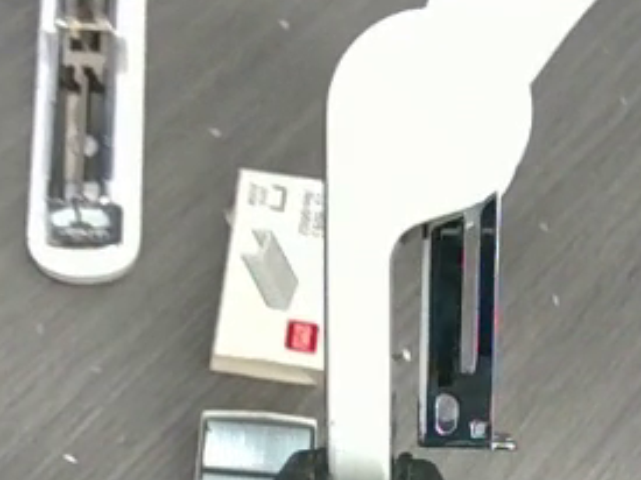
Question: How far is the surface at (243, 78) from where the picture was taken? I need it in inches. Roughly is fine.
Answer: 12 inches.

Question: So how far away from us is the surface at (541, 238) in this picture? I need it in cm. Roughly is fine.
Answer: It's about 30 centimeters away.

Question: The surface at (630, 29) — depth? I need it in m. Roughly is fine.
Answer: It's 0.34 meters away.

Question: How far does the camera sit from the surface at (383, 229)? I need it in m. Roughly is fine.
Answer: Its depth is about 0.13 meters.

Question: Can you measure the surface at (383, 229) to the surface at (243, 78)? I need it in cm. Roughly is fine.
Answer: My estimate is 19 centimeters.

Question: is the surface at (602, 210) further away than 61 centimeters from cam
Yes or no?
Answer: no

